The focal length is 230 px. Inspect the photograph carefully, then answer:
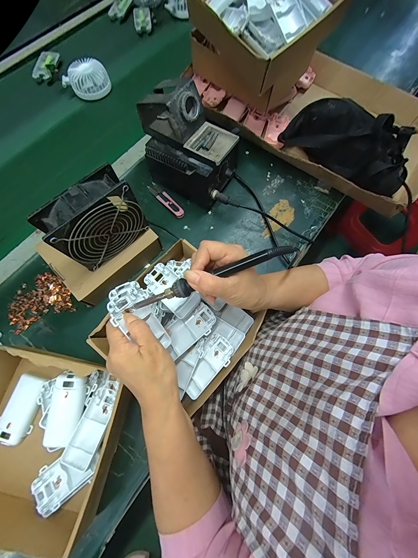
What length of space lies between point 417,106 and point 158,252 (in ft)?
2.220

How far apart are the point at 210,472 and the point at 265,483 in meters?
0.120

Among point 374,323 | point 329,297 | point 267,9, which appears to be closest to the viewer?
point 374,323

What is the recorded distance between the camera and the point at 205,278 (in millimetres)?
249

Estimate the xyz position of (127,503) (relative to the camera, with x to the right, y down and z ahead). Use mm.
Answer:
(-118, 325, 330)

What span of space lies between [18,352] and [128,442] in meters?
0.207

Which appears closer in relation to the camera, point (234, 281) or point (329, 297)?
point (234, 281)

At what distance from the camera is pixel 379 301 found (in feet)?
0.773

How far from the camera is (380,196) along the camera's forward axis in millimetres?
432

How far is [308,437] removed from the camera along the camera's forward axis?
200 mm

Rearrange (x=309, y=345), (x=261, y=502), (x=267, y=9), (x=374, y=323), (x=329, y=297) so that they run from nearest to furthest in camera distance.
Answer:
1. (x=261, y=502)
2. (x=374, y=323)
3. (x=309, y=345)
4. (x=329, y=297)
5. (x=267, y=9)

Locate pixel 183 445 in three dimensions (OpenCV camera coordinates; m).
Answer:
(-0.029, 0.191, 0.260)

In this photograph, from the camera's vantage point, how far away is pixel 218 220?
0.464 meters

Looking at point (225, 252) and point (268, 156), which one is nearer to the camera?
point (225, 252)

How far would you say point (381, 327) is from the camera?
0.704 feet

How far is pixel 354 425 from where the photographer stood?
0.579 feet

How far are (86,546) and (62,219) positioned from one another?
1.414 ft

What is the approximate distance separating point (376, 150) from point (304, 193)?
0.441 feet

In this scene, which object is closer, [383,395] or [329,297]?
[383,395]

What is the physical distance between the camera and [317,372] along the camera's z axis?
0.233 meters

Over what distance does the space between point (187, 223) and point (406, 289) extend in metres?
0.357

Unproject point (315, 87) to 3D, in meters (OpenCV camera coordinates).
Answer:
(0.279, -0.500, 0.593)

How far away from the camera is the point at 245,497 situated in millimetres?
208
